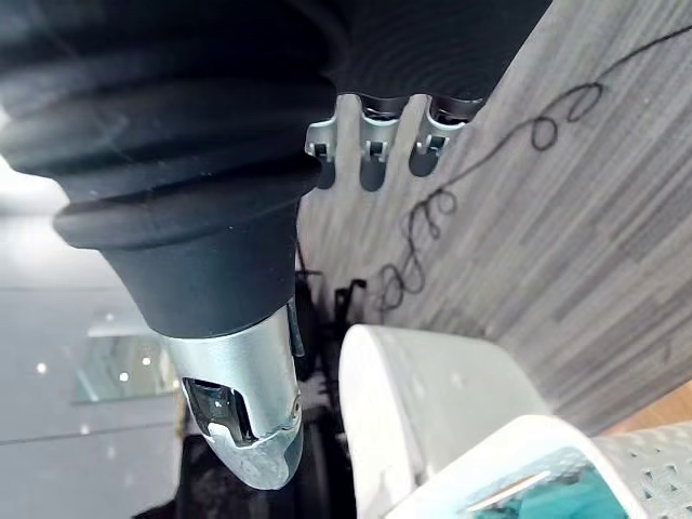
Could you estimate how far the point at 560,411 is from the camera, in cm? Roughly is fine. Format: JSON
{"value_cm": 71}

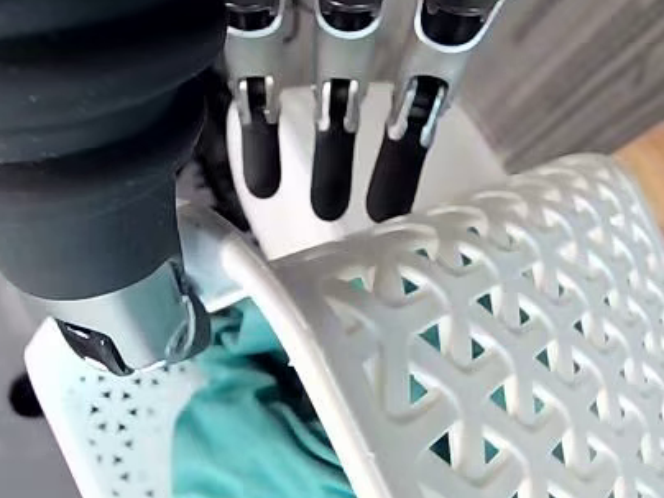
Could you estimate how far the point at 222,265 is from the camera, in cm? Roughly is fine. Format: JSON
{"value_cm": 9}

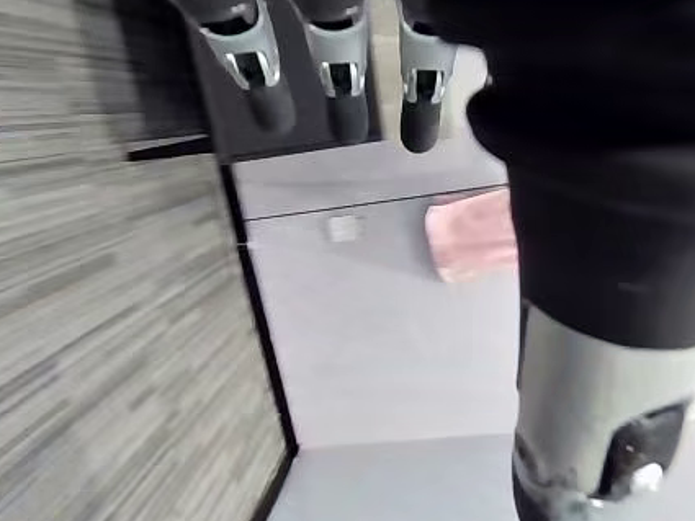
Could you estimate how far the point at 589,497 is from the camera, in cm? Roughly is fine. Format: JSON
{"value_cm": 10}

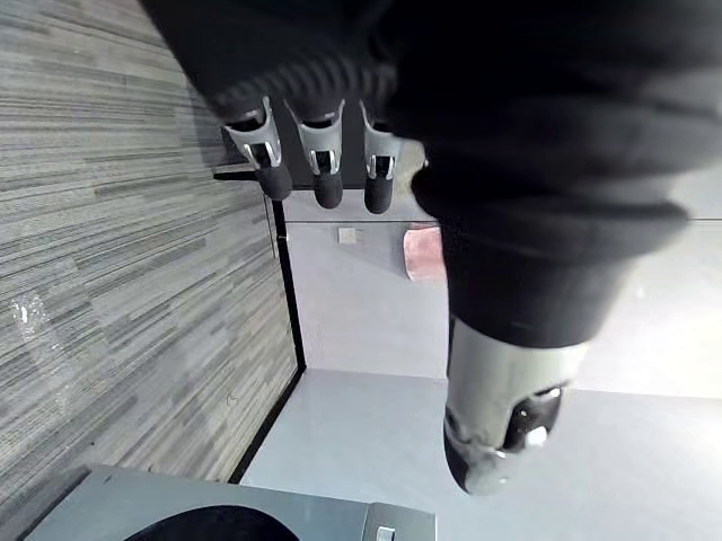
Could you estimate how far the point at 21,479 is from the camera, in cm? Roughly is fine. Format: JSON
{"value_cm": 63}

